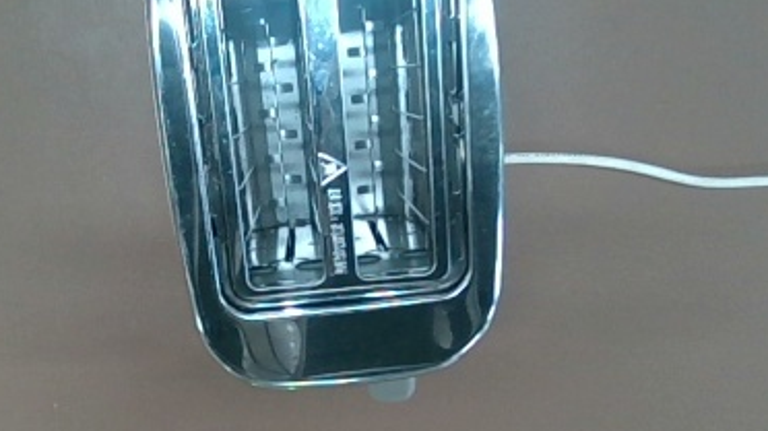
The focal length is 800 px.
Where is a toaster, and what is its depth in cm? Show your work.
Pixel: (327, 108)
Opposite edges: (160, 127), (498, 82)
Span in pixels = √((498 - 160)² + (127 - 82)²) = 341 px
Actual span ≈ 15.1 cm
Depth = focal length × actual span / span in pixels = 800 × 15.1 / 341 = 35.4 cm
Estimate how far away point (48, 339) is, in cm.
58.3
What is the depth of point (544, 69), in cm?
52.1
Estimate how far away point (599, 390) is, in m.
0.583
